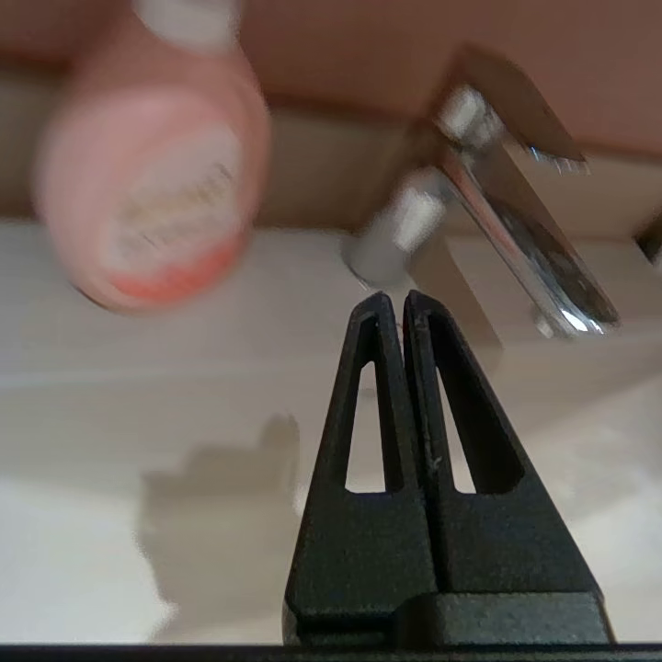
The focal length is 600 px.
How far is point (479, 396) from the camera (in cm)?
10.0
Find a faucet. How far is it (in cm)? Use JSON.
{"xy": [493, 116], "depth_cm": 28.6}
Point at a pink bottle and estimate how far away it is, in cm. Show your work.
Position in the image: (154, 159)
Edges: (39, 155), (268, 155)
Span in the image = 268 - 39 = 229 px
True span ≈ 10.5 cm
Distance from the camera = focal length * true span / span in the image = 600 * 10.5 / 229 = 27.5 cm
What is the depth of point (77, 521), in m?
0.356
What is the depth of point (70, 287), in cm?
34.3
